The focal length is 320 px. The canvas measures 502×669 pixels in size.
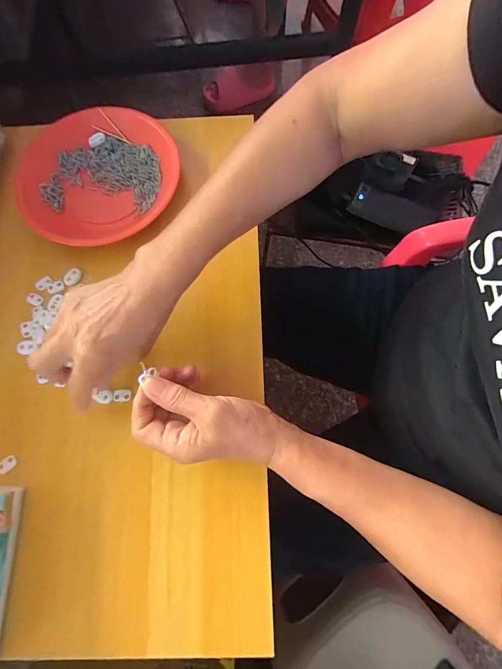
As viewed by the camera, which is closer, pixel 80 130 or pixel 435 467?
pixel 435 467

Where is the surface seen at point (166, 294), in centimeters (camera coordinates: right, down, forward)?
(-7.3, -3.4, 27.7)

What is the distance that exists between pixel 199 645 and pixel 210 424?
197 mm

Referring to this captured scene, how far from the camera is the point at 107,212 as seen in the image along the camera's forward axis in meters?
0.40

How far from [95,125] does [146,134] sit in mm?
73

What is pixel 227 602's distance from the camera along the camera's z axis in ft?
0.94

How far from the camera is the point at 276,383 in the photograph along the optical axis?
883 millimetres

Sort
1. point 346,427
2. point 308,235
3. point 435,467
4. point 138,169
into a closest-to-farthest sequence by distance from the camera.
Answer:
point 435,467 < point 138,169 < point 346,427 < point 308,235

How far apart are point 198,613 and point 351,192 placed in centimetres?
64.3

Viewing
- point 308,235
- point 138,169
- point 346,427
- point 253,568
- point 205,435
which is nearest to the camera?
point 205,435

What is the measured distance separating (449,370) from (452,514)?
0.390 feet

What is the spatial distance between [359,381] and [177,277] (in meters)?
0.34

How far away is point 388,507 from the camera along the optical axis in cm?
26.5

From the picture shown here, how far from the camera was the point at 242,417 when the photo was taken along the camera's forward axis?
27.0cm

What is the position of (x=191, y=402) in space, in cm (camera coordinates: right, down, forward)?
(-5.0, 5.7, 26.8)

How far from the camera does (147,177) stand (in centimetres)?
40.5

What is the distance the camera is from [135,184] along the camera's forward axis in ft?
1.33

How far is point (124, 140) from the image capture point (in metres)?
0.42

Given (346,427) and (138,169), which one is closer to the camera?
(138,169)

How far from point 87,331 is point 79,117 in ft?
1.08

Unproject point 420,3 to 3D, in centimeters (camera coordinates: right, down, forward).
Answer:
(41.0, -80.0, 78.7)

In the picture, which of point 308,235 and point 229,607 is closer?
point 229,607

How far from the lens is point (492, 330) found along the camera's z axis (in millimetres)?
212
